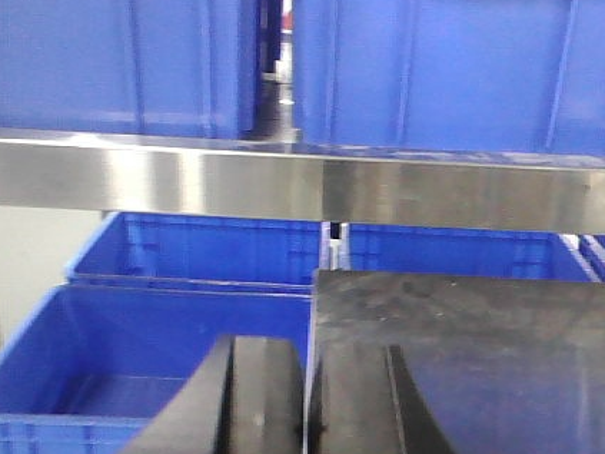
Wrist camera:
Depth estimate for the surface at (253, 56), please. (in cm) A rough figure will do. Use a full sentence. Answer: The camera is separated from the surface at (253, 56) by 64 cm.
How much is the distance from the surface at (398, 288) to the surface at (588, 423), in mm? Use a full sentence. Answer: The estimated distance from the surface at (588, 423) to the surface at (398, 288) is 197 mm.
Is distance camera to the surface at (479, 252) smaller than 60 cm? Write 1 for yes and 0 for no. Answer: 0
